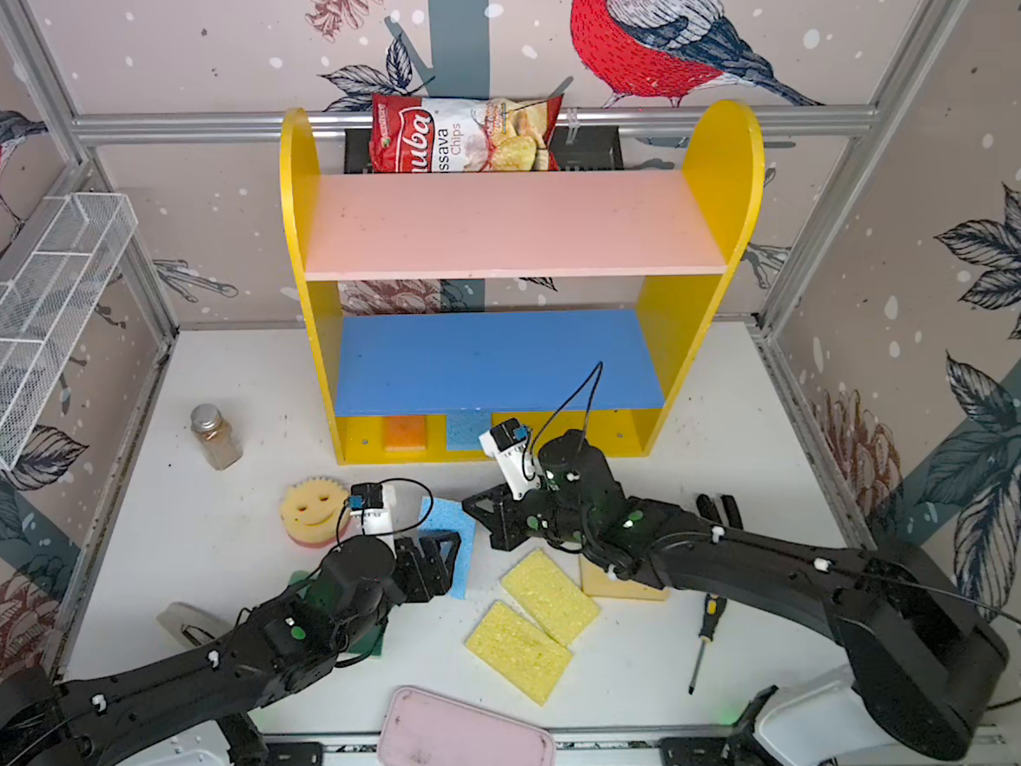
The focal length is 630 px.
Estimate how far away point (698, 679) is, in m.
0.818
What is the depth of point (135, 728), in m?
0.468
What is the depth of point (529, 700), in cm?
80.7
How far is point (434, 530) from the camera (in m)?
0.823
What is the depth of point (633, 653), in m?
0.839
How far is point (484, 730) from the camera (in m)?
0.760
